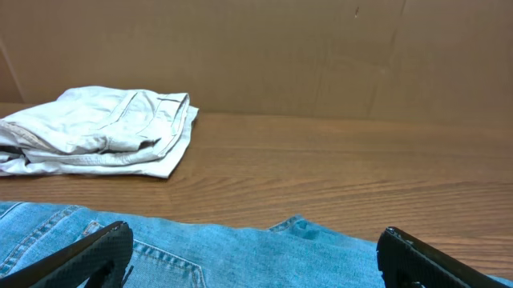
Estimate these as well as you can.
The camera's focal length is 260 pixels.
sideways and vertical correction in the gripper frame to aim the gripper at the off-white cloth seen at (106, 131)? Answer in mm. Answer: The in-plane displacement from the gripper axis to the off-white cloth seen at (106, 131) amounts to 240 mm to the left and 90 mm down.
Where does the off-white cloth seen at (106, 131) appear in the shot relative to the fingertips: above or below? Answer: In the shot, the off-white cloth seen at (106, 131) is above the fingertips.
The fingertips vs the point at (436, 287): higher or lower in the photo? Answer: The fingertips are higher in the photo.
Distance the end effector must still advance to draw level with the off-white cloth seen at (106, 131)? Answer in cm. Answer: That'd be 30.7 cm.
